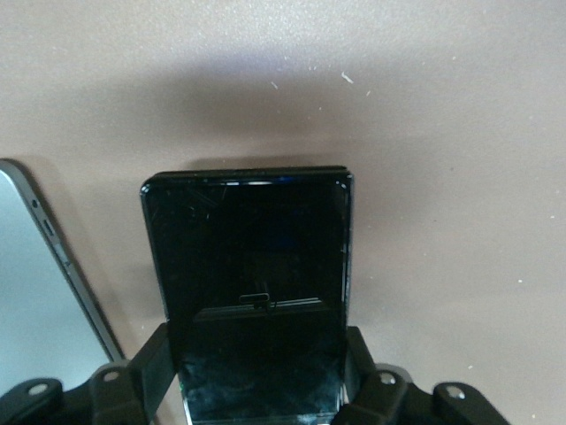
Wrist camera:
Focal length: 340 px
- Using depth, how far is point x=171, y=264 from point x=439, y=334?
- 5.9 inches
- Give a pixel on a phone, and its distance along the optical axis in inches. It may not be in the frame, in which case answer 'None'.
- x=248, y=257, 4.8 inches
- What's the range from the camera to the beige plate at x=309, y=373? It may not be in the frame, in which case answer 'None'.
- None
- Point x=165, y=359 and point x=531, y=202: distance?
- 6.8 inches
